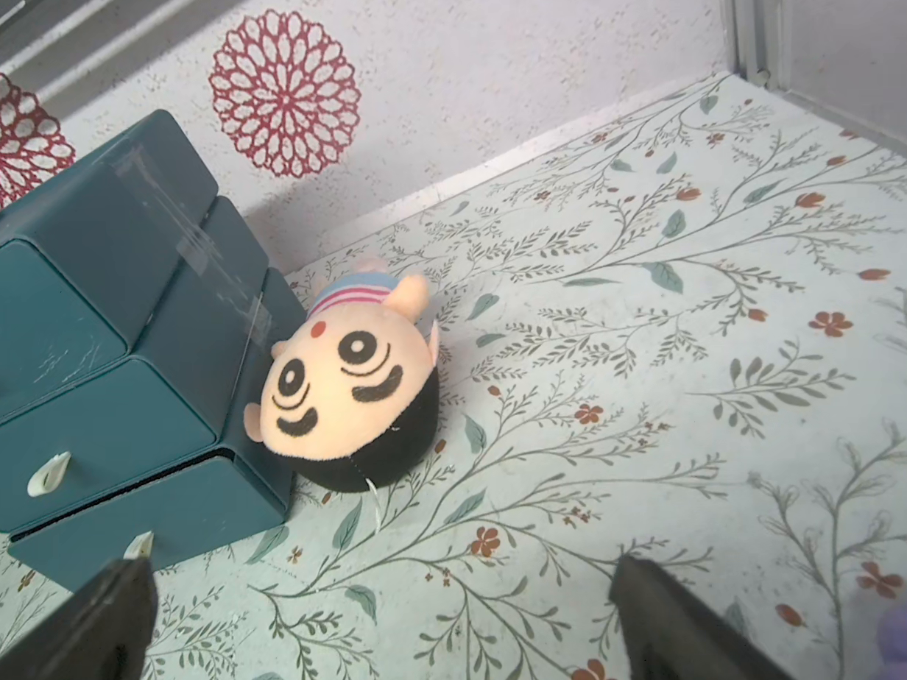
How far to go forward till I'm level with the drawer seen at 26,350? 15.6 centimeters
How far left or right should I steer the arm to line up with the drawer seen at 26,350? left 18.7 centimeters
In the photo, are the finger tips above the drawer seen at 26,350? no
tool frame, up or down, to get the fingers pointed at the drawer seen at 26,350 down
